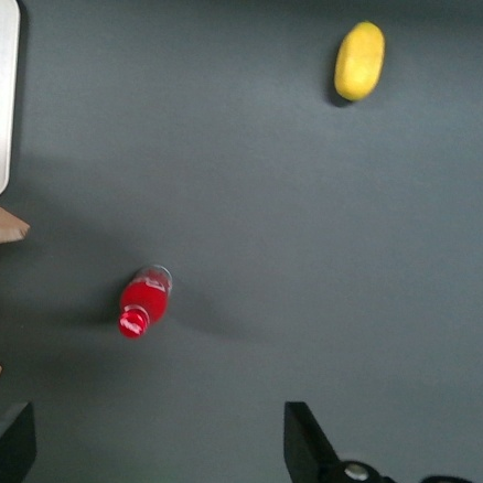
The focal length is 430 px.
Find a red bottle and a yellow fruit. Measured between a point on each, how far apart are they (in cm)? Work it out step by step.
Red bottle: at (146, 294), depth ≈ 46.7 cm
Yellow fruit: at (361, 52), depth ≈ 49.6 cm
Gap across the image ≈ 37.8 cm
Depth gap = 49.6 - 46.7 = 2.9 cm
Straight-line distance = √(gap across the image² + depth gap²) = √(37.8² + 2.9²) = 37.9 cm
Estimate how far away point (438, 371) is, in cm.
61.4
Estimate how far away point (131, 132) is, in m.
0.567
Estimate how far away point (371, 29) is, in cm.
49.9
